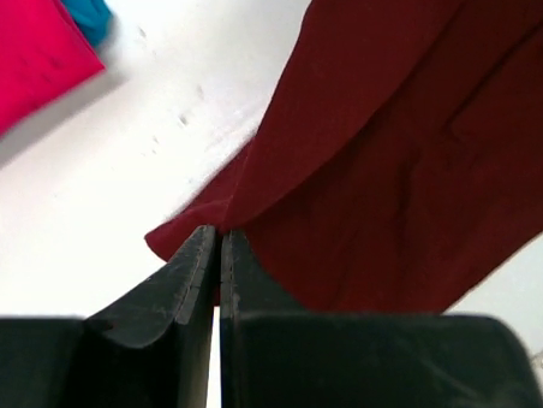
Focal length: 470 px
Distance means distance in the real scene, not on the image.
pixel <239, 302> distance from pixel <72, 82>: 32.5 centimeters
farther object (pixel <72, 82> | pixel <407, 391>): pixel <72, 82>
pixel <198, 240> depth (from camera): 12.7 centimeters
pixel <73, 57> vs pixel <12, 175> closest: pixel <73, 57>
